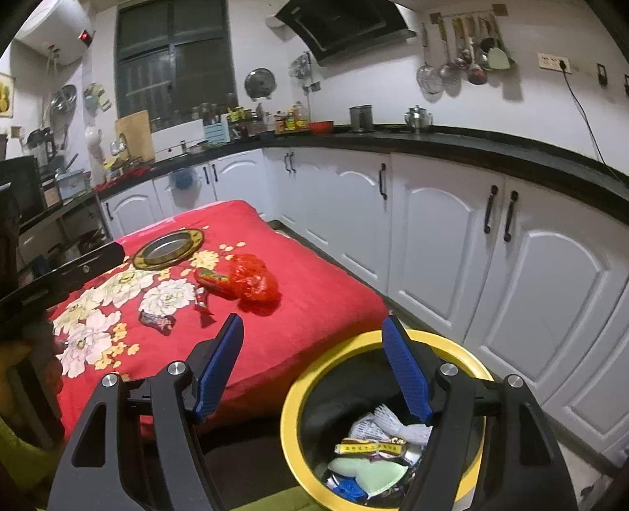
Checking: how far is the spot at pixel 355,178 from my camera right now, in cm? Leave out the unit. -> 93.1
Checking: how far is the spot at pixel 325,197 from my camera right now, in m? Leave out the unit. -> 1.181
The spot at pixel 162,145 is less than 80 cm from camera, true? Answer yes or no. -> no
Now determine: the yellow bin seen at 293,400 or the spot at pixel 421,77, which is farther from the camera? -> spot at pixel 421,77
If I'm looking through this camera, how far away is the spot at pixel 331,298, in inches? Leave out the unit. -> 13.6
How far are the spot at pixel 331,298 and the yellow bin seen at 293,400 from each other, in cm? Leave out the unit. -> 15.0
